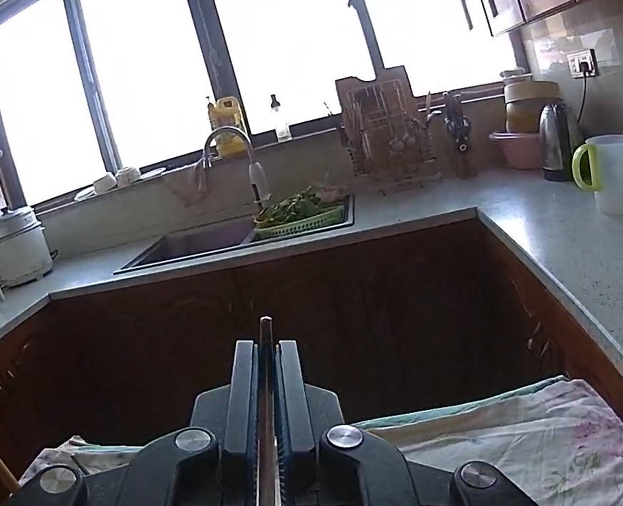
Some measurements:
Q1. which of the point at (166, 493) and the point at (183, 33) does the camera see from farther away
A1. The point at (183, 33).

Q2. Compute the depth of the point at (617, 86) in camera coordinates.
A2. Approximately 1.02 meters.

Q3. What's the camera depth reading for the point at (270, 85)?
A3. Approximately 1.78 meters.

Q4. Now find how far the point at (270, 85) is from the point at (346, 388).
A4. Approximately 1.26 meters.

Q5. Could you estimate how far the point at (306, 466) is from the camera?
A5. Approximately 0.07 meters.

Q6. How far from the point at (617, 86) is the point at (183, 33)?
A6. Approximately 1.75 meters.

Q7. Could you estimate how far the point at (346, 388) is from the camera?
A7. Approximately 1.35 meters.

